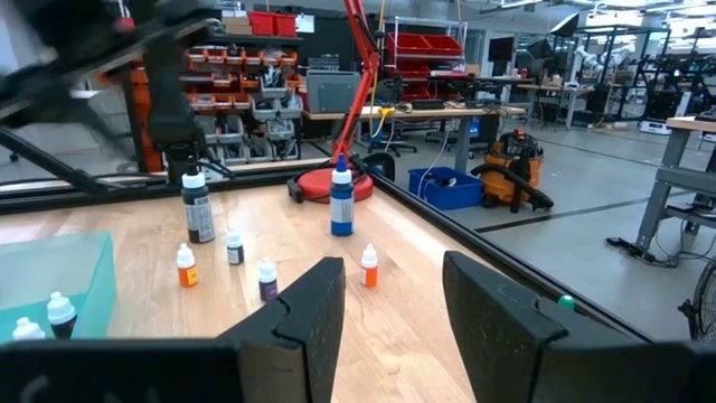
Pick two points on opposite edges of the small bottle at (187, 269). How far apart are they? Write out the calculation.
True size ≈ 5.0 cm
Endpoints: (183, 243), (190, 286)
Size in the image = √((190 - 183)² + (286 - 243)²) = 44 px
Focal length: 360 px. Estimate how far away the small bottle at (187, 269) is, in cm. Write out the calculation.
Distance = focal length × true size / size in the image = 360 × 5.0 / 44 = 40.9 cm
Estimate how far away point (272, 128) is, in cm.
231.4
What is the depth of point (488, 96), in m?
3.520
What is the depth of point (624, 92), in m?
4.860
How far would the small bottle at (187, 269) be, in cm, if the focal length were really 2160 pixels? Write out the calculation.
Distance = focal length × true size / size in the image = 2160 × 5.0 / 44 = 245.5 cm
